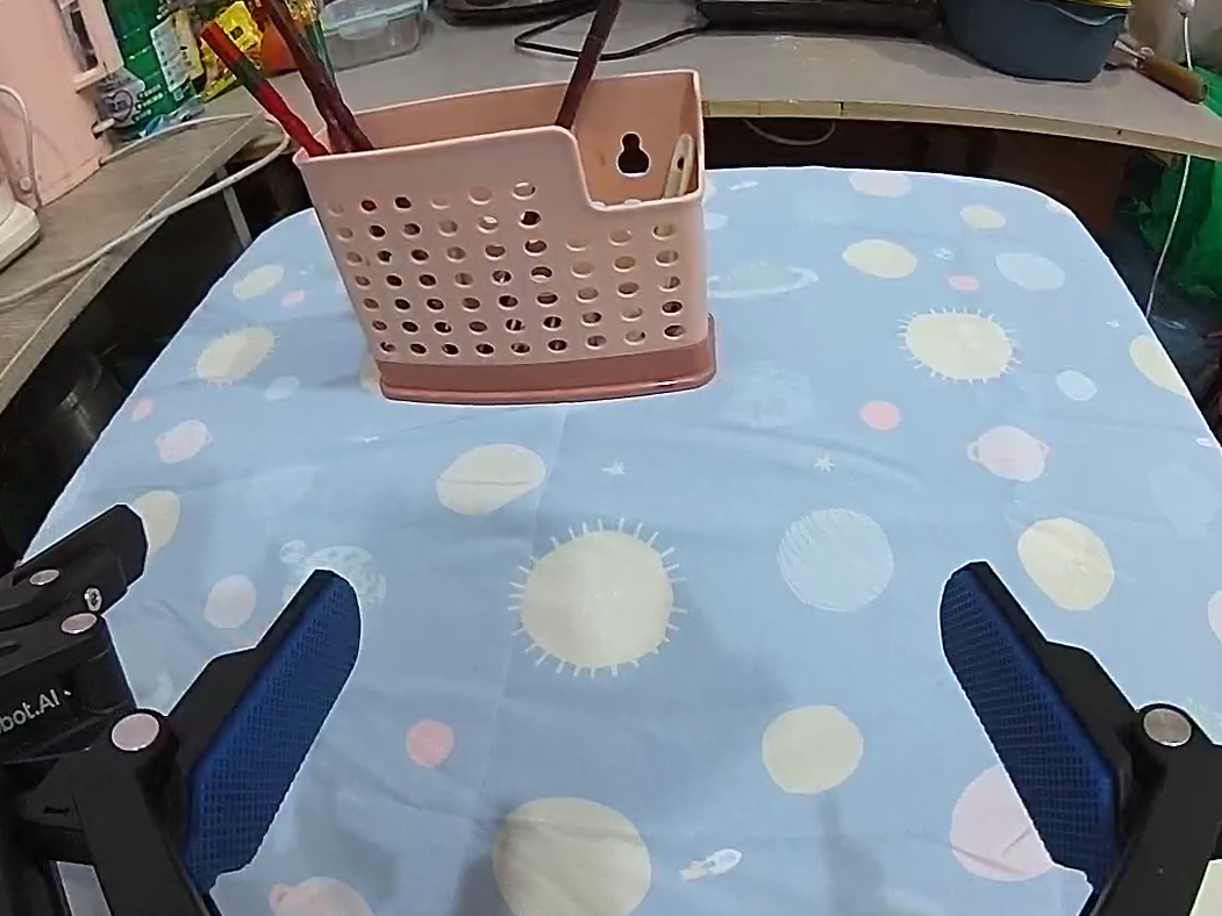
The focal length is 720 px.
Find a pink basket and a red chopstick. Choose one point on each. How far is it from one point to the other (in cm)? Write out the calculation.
Pink basket: pixel (514, 260), depth ≈ 31.5 cm
Red chopstick: pixel (216, 40), depth ≈ 23.1 cm
Gap across the image ≈ 14.4 cm
Depth gap = 31.5 - 23.1 = 8.4 cm
Total distance = sqrt(gap across the image^2 + depth gap^2) = sqrt(14.4^2 + 8.4^2) = 16.7 cm
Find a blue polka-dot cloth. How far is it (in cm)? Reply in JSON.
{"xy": [649, 810], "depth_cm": 21.2}
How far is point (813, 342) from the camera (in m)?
0.380
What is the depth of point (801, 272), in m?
0.430
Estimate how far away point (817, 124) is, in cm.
61.7
